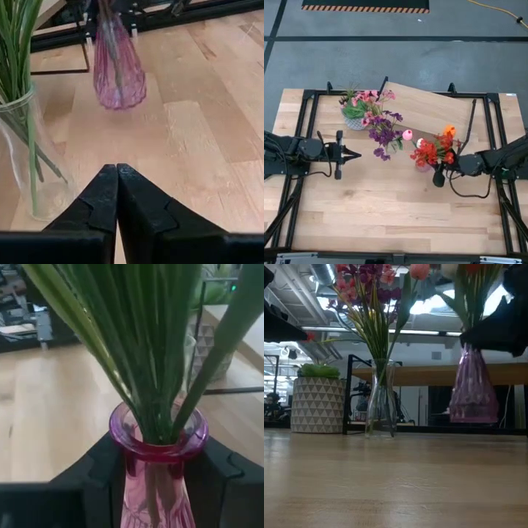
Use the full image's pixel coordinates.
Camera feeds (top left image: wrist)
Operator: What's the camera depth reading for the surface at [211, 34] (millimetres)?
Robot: 592 millimeters
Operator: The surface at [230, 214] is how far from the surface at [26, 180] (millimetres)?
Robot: 192 millimeters
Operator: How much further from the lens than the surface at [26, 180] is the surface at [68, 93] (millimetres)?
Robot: 229 millimeters
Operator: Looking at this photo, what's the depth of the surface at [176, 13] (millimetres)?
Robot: 641 millimeters
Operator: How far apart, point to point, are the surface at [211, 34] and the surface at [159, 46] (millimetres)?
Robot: 107 millimeters
